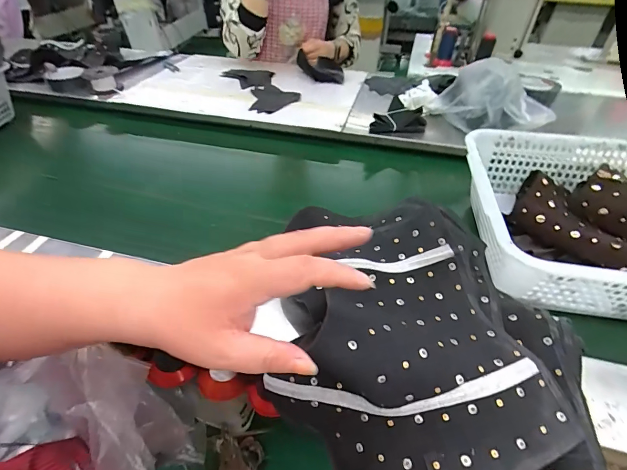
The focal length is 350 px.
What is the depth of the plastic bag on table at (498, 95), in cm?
69.6
